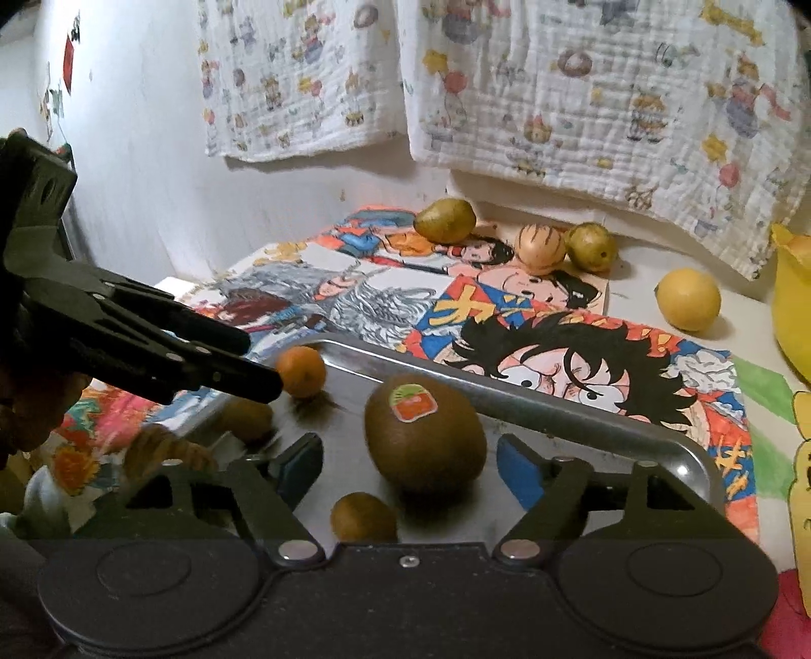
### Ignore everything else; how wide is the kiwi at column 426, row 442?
~5.5 cm

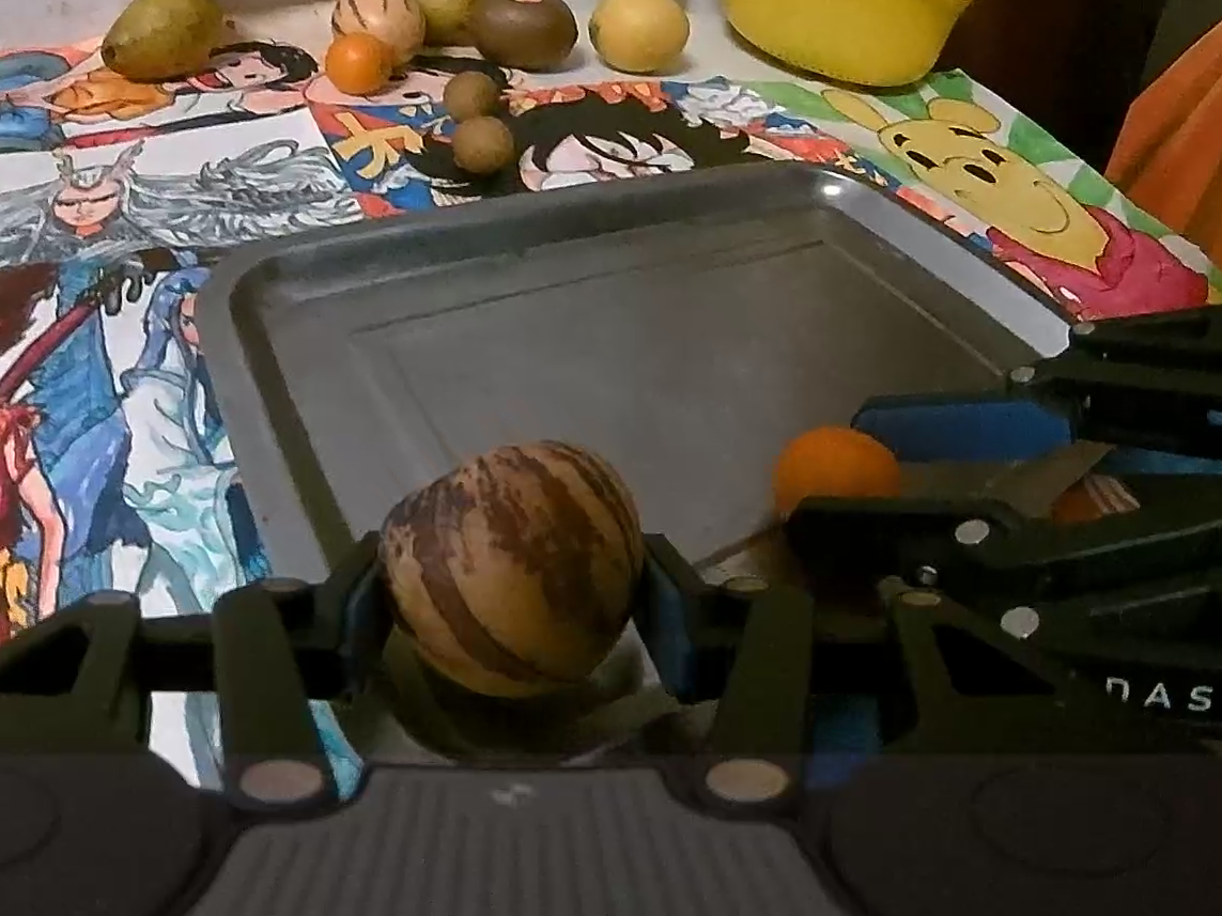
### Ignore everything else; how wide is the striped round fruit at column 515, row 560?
~4.3 cm

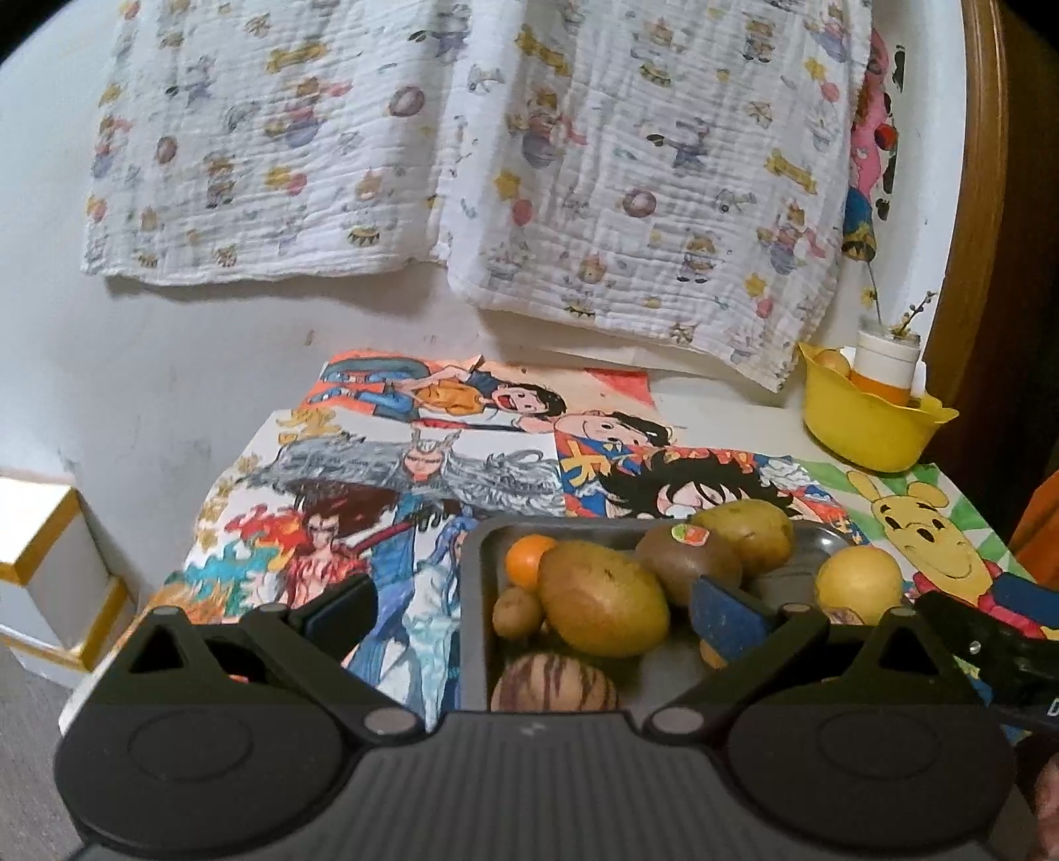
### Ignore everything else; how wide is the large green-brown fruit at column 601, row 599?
~6.4 cm

